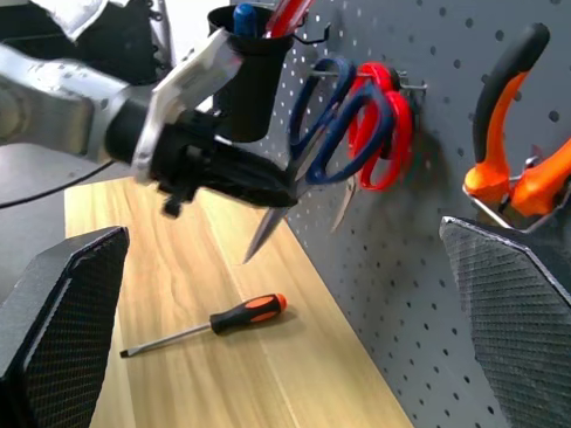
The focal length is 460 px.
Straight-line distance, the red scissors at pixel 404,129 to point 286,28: 16.3cm.
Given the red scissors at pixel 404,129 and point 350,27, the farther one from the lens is point 350,27.
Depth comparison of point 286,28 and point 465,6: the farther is point 286,28.
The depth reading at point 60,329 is 6.6cm.
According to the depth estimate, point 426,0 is 29.3cm from the camera.
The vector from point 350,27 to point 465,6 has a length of 12.5cm.
